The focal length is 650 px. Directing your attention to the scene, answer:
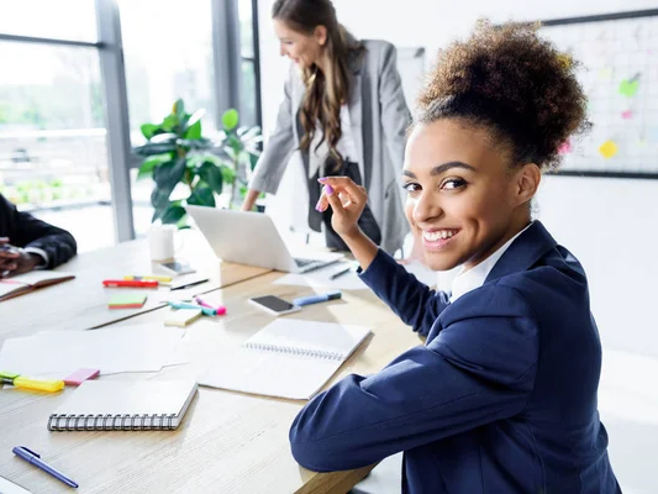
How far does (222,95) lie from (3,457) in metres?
3.69

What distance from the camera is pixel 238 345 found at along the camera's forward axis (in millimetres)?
1234

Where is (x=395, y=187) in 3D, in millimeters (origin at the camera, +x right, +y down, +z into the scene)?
(237, -212, 2305)

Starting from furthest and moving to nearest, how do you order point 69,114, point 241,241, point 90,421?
point 69,114, point 241,241, point 90,421

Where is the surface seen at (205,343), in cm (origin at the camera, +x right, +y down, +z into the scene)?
(-24, 19, 125)

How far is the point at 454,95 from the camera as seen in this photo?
2.93ft

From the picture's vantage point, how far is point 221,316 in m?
1.41

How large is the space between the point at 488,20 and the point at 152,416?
794 millimetres

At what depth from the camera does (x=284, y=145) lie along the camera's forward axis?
7.82 ft

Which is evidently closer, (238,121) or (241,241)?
(241,241)

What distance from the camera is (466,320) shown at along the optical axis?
77 cm

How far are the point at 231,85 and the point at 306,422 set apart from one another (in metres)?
3.79

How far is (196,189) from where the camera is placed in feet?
11.5

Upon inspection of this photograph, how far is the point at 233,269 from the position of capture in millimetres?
1829

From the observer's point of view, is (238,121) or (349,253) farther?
(238,121)

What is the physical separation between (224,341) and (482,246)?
0.58 metres

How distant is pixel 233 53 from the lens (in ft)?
14.0

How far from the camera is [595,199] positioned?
10.1 feet

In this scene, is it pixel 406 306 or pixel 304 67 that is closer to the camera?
pixel 406 306

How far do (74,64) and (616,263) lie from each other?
2.91m

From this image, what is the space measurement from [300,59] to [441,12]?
4.75 ft

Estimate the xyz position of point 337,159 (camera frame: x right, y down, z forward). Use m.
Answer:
(0.03, -0.31, 2.28)

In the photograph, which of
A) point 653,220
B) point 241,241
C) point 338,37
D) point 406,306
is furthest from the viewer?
point 653,220
